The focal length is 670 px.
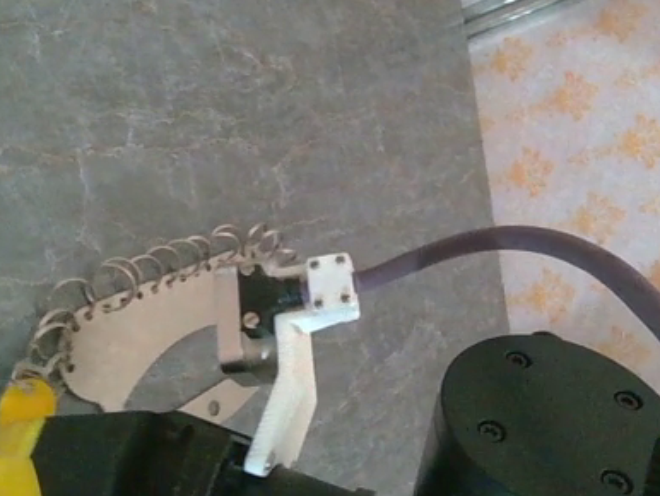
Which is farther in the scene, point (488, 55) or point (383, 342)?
point (488, 55)

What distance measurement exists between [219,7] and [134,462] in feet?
1.00

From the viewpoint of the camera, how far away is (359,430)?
1.493 ft

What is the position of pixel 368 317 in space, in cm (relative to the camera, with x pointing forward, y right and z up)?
(49.2, 2.8, -5.0)

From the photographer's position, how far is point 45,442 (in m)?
0.22

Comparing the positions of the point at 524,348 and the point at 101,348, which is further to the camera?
the point at 101,348

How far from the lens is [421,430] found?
519 millimetres

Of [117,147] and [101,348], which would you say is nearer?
[101,348]

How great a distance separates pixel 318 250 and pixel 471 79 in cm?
39.2

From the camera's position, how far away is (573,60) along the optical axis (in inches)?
29.23

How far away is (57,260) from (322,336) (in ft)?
0.63

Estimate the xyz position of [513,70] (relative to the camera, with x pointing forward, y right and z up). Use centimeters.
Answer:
(78.5, 21.7, 20.9)

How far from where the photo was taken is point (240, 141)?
0.41 meters

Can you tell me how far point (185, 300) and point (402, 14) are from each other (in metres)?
0.41

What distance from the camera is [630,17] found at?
71.0 centimetres

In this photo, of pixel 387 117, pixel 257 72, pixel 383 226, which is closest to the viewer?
pixel 257 72

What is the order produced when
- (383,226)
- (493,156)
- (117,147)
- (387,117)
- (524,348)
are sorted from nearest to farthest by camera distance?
(524,348)
(117,147)
(383,226)
(387,117)
(493,156)

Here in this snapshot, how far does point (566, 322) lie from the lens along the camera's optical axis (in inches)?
27.91

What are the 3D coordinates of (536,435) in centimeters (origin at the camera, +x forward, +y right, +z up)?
(14.9, 4.5, -4.1)

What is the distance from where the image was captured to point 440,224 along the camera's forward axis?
0.62m

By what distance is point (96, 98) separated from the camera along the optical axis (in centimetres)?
33.3

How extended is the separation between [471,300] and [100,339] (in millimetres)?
406

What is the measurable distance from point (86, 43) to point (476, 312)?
43.6 centimetres
